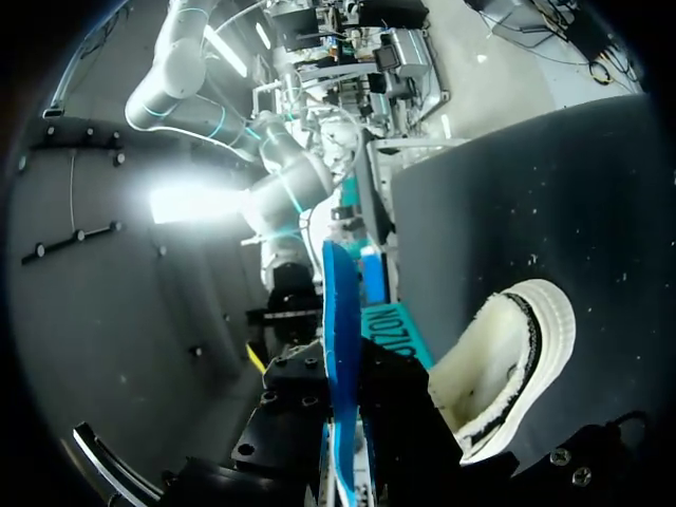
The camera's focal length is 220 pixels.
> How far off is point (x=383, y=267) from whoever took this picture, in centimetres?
150.2 cm.
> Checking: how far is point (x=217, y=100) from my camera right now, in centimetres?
38.7 cm.
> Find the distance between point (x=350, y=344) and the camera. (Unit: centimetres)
8.6 cm.
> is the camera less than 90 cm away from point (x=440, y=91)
No.
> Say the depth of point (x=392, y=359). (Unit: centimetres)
9.0 cm.
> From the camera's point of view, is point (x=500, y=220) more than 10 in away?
No.
